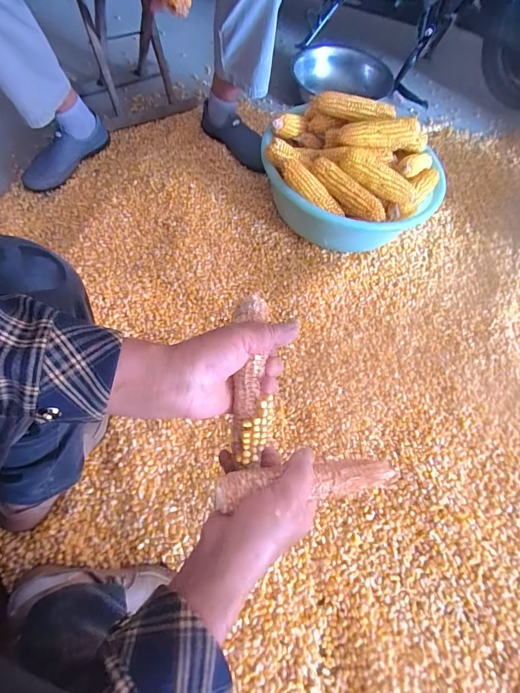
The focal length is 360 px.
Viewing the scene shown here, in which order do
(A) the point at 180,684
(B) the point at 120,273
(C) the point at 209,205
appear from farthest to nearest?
1. (C) the point at 209,205
2. (B) the point at 120,273
3. (A) the point at 180,684

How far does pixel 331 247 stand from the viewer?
2.808ft

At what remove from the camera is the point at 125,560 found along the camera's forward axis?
548mm

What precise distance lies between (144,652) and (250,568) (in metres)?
0.079

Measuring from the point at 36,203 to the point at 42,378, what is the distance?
908mm

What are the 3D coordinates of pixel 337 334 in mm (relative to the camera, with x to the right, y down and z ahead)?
(162, -26, 753)

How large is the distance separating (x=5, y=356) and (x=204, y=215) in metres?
0.745

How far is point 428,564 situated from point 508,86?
1408mm

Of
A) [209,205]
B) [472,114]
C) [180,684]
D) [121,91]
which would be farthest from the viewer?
[121,91]

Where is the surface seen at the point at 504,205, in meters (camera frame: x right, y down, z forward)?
(0.684, -0.395, 0.999)

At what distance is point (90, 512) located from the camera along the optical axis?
0.575m

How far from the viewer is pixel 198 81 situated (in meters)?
1.462

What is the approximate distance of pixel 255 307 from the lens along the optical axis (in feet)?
1.051

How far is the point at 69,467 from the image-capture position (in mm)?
506

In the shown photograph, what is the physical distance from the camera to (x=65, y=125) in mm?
961

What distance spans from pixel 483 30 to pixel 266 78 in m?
0.768

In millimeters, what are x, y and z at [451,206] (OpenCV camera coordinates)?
(536, -390, 999)

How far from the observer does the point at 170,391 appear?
0.277 m

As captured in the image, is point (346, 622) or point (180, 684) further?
point (346, 622)

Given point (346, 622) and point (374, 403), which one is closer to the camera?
point (346, 622)

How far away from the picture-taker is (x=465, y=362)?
0.753m

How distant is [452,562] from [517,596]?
10.2cm
